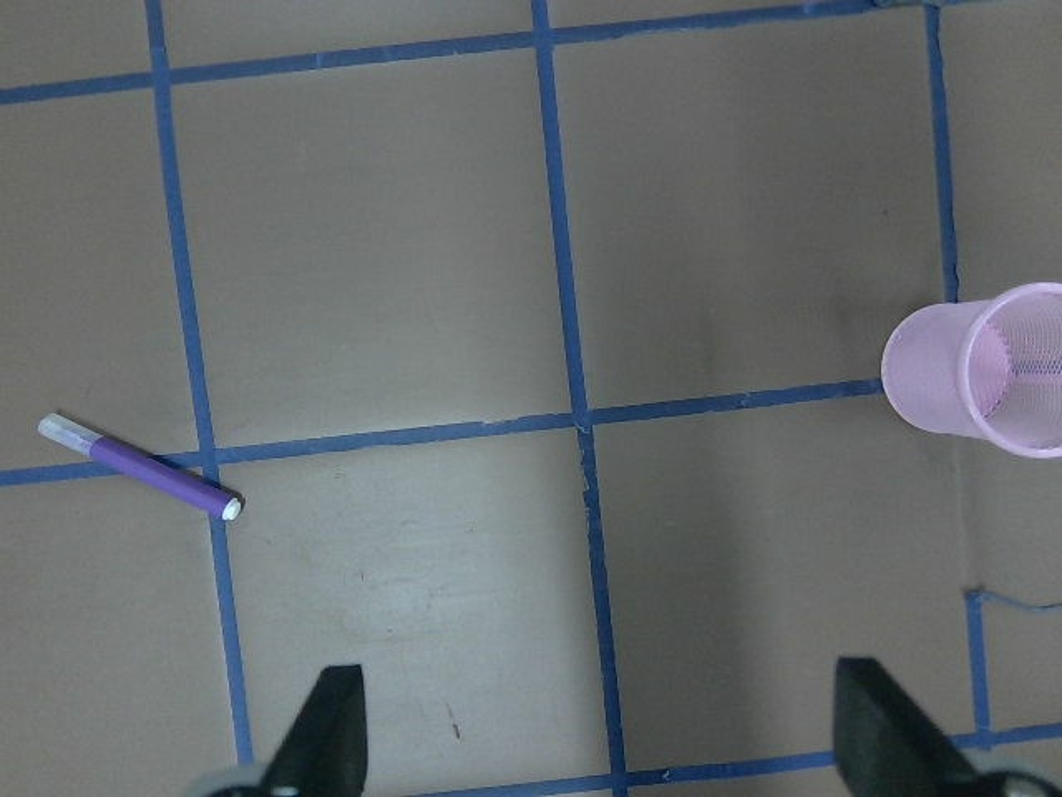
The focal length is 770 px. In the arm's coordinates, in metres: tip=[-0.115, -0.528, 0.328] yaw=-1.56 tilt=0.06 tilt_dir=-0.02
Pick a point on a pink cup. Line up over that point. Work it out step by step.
Pink cup: at (1001, 369)
Going straight down, the gripper lands at: (554, 468)
Offset right in the picture: about 0.283 m
Offset up in the picture: about 0.062 m
Picture right, in the arm's axes = (cos(yaw), sin(yaw)) = (cos(-1.56), sin(-1.56)) = (0.011, -1.000)
Picture up, in the arm's axes = (-sin(yaw), cos(yaw)) = (1.000, 0.011)
Move = offset right * picture right + offset up * picture up = 0.283 * (0.011, -1.000) + 0.062 * (1.000, 0.011) = (0.065, -0.282) m
Target = tip + move = (-0.115, -0.528) + (0.065, -0.282) = (-0.050, -0.810) m
Distance to move = sqrt(0.065^2 + (-0.282)^2) = 0.289 m
Lined up already (within 0.02 m)? 0.289 >= 0.02, so no
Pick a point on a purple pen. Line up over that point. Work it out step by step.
Purple pen: at (123, 457)
Going straight down, the gripper lands at: (554, 468)
Offset right in the picture: about -0.270 m
Offset up in the picture: about 0.010 m
Picture right, in the arm's axes = (cos(yaw), sin(yaw)) = (cos(-1.56), sin(-1.56)) = (0.011, -1.000)
Picture up, in the arm's axes = (-sin(yaw), cos(yaw)) = (1.000, 0.011)
Move = offset right * picture right + offset up * picture up = -0.270 * (0.011, -1.000) + 0.010 * (1.000, 0.011) = (0.007, 0.270) m
Target = tip + move = (-0.115, -0.528) + (0.007, 0.270) = (-0.108, -0.258) m
Distance to move = sqrt(0.007^2 + 0.270^2) = 0.270 m
Lined up already (within 0.02 m)? 0.270 >= 0.02, so no
